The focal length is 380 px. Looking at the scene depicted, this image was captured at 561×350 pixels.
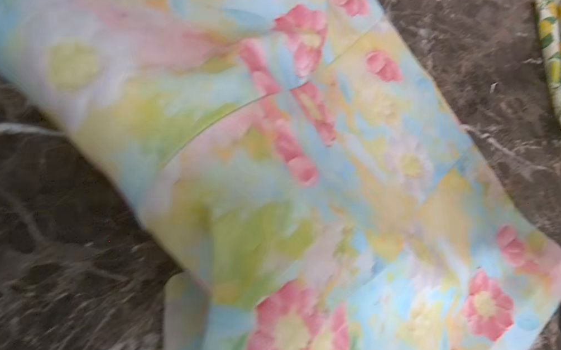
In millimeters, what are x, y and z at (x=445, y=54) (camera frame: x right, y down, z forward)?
(160, -111, 343)

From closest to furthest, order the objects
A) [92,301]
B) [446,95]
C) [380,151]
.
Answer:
1. [92,301]
2. [380,151]
3. [446,95]

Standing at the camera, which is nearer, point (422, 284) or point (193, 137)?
point (193, 137)

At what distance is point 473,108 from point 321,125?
0.606ft

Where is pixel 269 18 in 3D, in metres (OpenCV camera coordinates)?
(-0.004, -0.096, 0.256)

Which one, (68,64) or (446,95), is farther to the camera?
(446,95)

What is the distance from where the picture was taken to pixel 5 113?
0.764 feet

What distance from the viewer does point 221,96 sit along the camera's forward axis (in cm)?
18.0

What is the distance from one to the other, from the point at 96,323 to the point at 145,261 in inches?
1.34

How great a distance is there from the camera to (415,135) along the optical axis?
0.976 feet

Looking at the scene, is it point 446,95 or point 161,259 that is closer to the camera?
point 161,259

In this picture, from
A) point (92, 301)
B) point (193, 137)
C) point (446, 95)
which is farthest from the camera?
point (446, 95)

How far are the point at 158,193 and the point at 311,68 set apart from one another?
0.132 meters

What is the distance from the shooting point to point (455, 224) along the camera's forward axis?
0.281 metres

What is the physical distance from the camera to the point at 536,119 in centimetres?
35.7

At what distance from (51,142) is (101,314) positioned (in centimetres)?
8.8

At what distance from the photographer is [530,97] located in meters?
0.364

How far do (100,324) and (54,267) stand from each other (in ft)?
0.113

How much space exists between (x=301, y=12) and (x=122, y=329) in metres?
0.205

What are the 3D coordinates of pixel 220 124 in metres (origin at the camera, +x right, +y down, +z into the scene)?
(-0.023, -0.020, 0.172)

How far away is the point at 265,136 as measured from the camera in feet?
0.605

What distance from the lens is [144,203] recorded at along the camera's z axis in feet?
0.558

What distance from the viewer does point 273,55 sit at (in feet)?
0.725
